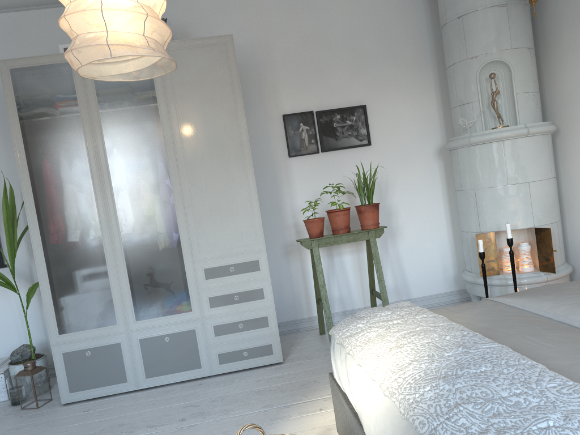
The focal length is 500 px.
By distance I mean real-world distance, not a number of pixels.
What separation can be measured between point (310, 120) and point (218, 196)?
1199 mm

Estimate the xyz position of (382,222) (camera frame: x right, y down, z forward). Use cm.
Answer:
(76, -3, 416)

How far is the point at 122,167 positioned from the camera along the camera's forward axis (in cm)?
566

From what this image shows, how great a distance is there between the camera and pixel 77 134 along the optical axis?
6.00 metres

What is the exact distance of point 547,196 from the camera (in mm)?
3522

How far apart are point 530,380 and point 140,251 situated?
510 cm

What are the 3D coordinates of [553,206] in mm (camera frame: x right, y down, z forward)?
(1862, -143, 3555)

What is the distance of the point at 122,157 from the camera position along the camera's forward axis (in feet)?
18.9

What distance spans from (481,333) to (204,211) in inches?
79.1

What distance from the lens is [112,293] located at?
3.19 meters

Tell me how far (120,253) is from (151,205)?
94.9 inches

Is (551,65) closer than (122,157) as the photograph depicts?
Yes

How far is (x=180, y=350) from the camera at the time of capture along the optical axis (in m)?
3.27

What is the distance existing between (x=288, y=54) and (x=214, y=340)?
2284mm

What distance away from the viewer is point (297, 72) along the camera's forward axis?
13.2 feet

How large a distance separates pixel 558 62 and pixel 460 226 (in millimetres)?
1362

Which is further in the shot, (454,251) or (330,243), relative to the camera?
(454,251)

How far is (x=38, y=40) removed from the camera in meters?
3.76

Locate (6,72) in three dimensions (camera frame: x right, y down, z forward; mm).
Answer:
(-1720, -934, 3047)

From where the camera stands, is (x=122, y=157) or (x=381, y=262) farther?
(x=122, y=157)

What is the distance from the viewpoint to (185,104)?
3195mm

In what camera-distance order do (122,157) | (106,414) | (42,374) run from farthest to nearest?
(122,157) > (42,374) > (106,414)

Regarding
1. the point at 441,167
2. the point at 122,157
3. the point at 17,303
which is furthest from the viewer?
the point at 122,157
